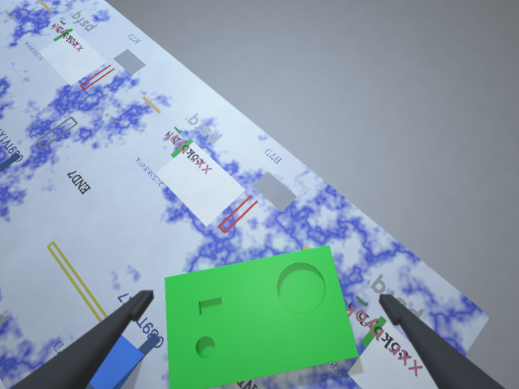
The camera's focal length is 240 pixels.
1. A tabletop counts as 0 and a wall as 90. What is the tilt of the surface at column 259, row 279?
Roughly 0°.
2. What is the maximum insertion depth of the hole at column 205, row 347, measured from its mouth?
Roughly 0.8 cm.
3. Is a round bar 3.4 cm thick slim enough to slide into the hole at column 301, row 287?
Yep.
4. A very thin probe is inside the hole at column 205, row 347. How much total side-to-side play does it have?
Roughly 2.0 cm.
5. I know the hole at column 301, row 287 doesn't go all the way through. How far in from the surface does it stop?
Roughly 0.6 cm.
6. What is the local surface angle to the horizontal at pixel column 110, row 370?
Roughly 41°.
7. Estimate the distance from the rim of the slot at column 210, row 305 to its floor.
Roughly 0.6 cm.
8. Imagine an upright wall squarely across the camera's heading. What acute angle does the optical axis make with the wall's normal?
Roughly 69°.
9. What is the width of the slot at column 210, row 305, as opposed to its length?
Roughly 1.3 cm.
